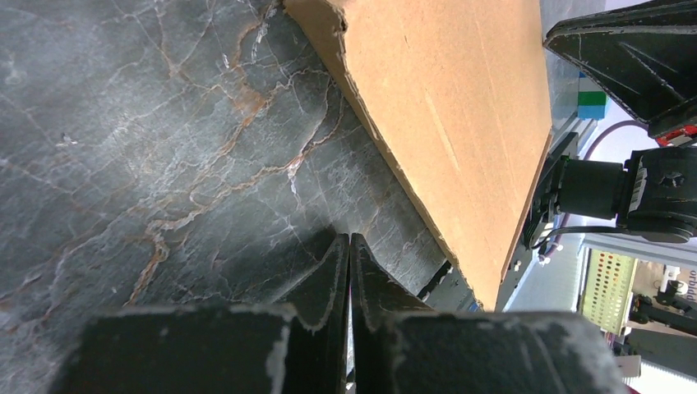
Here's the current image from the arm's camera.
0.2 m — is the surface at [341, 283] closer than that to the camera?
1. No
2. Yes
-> 2
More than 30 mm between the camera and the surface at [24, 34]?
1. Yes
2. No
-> 1
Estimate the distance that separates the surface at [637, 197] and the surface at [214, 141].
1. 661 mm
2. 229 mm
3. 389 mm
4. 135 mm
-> 3
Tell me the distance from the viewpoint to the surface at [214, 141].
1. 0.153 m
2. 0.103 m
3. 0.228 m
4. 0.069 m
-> 2
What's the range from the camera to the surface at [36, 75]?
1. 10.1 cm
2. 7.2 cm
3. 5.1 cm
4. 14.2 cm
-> 2
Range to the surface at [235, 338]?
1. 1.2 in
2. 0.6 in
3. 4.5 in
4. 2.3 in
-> 1
